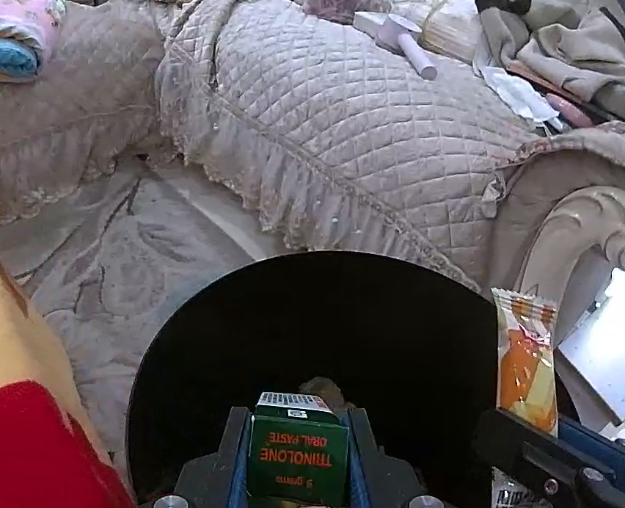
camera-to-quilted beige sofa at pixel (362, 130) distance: 0.68 meters
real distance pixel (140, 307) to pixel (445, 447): 0.66 meters
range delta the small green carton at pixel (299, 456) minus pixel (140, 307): -0.69 meters
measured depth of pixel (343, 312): 0.26 meters
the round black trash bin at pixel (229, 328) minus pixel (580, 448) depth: 0.10 meters
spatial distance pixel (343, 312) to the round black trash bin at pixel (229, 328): 0.07 meters
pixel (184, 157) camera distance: 1.07 meters
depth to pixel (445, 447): 0.27 meters
